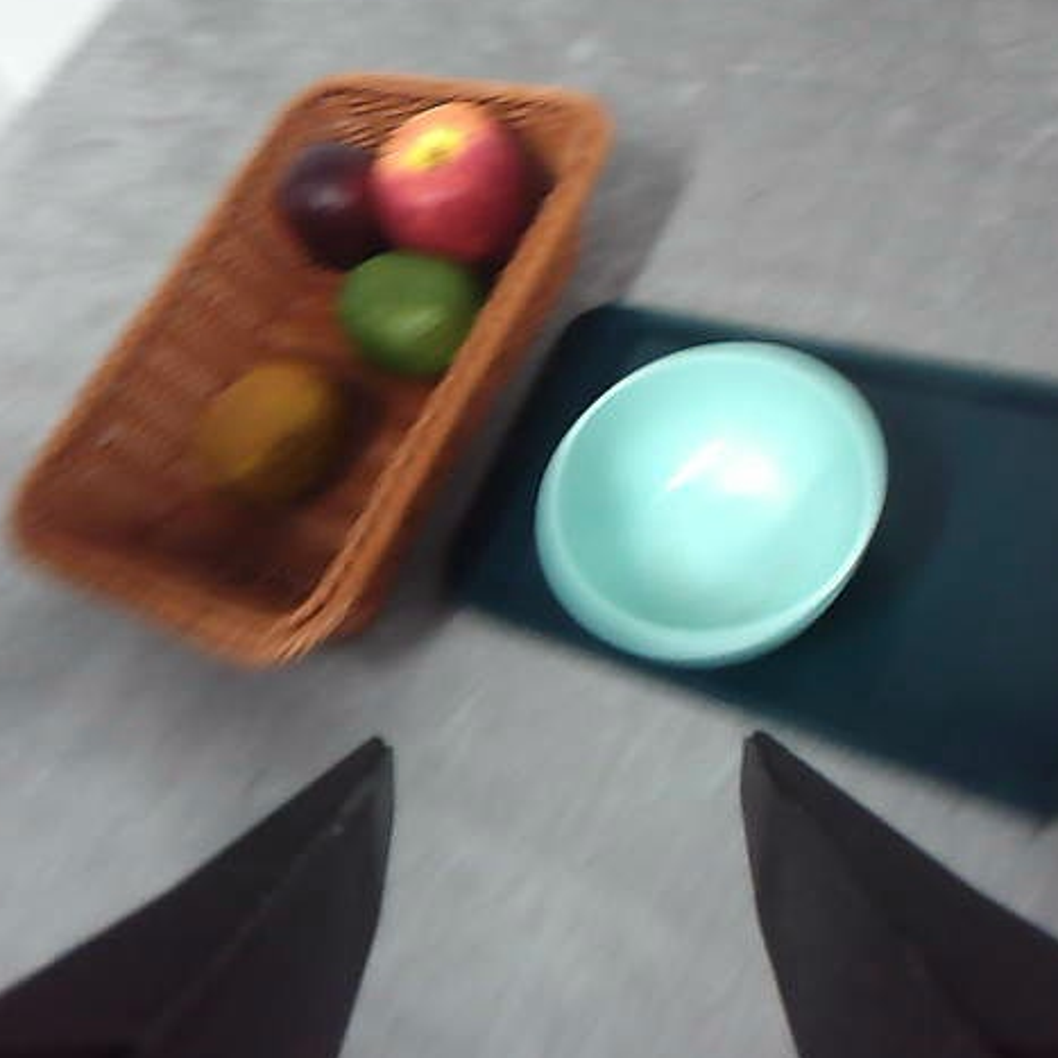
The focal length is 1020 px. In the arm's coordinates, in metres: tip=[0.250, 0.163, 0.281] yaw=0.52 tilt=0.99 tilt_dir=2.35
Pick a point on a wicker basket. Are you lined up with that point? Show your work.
Wicker basket: pixel (118, 510)
Where the gripper would land if lowered vertically: (846, 1030)
Error right in the picture ≈ -0.307 m
Error up in the picture ≈ 0.232 m
Picture right, in the arm's axes = (cos(yaw), sin(yaw)) = (cos(0.52), sin(0.52)) = (0.868, 0.497)
Picture up, in the arm's axes = (-sin(yaw), cos(yaw)) = (-0.497, 0.868)
Move = error right · picture right + error up · picture up = -0.307 · (0.868, 0.497) + 0.232 · (-0.497, 0.868) = (-0.382, 0.049) m
Goal = tip + move = (0.250, 0.163) + (-0.382, 0.049) = (-0.132, 0.212) m
Distance to move = √((-0.382)² + 0.049²) = 0.385 m
Lined up (within 0.02 m)? 0.385 ≥ 0.02, so no
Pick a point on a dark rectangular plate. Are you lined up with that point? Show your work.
Dark rectangular plate: pixel (979, 658)
Where the gripper would land if lowered vertically: (846, 1030)
Error right in the picture ≈ 0.063 m
Error up in the picture ≈ 0.116 m
Picture right, in the arm's axes = (cos(yaw), sin(yaw)) = (cos(0.52), sin(0.52)) = (0.868, 0.497)
Picture up, in the arm's axes = (-sin(yaw), cos(yaw)) = (-0.497, 0.868)
Move = error right · picture right + error up · picture up = 0.063 · (0.868, 0.497) + 0.116 · (-0.497, 0.868) = (-0.003, 0.132) m
Goal = tip + move = (0.250, 0.163) + (-0.003, 0.132) = (0.247, 0.295) m
Distance to move = √((-0.003)² + 0.132²) = 0.132 m
Lined up (within 0.02 m)? 0.132 ≥ 0.02, so no
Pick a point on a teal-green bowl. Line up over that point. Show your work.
Teal-green bowl: pixel (712, 495)
Where the gripper would land if lowered vertically: (846, 1030)
Error right in the picture ≈ -0.023 m
Error up in the picture ≈ 0.196 m
Picture right, in the arm's axes = (cos(yaw), sin(yaw)) = (cos(0.52), sin(0.52)) = (0.868, 0.497)
Picture up, in the arm's axes = (-sin(yaw), cos(yaw)) = (-0.497, 0.868)
Move = error right · picture right + error up · picture up = -0.023 · (0.868, 0.497) + 0.196 · (-0.497, 0.868) = (-0.117, 0.159) m
Goal = tip + move = (0.250, 0.163) + (-0.117, 0.159) = (0.133, 0.322) m
Distance to move = √((-0.117)² + 0.159²) = 0.197 m
Lined up to begin with (within 0.02 m)? 0.197 ≥ 0.02, so no
